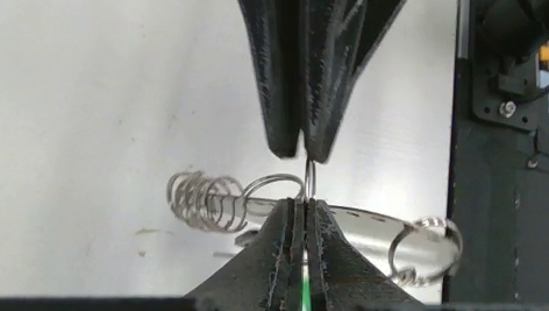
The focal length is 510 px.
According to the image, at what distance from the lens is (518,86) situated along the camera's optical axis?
1.481 feet

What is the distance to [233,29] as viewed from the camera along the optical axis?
16.99 inches

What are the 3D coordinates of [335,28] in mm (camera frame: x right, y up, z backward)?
(16, 33, -131)

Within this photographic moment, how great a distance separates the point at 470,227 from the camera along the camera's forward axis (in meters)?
0.416

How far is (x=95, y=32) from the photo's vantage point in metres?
0.410

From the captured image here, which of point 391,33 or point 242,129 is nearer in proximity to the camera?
point 242,129

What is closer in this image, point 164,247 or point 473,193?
point 164,247

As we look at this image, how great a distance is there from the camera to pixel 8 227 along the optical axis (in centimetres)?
35.7

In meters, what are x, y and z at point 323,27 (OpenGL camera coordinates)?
(0.013, 0.033, -0.129)

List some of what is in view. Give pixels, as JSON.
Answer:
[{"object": "green key", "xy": [305, 291]}]

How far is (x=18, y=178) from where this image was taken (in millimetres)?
367

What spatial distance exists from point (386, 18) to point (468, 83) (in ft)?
1.091

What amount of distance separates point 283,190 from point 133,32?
17.6cm

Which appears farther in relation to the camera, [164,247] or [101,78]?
[101,78]

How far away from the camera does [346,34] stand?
139mm

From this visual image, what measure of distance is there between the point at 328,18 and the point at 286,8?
0.67 inches

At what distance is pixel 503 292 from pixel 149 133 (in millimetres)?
313

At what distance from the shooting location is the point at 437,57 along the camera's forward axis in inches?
18.13
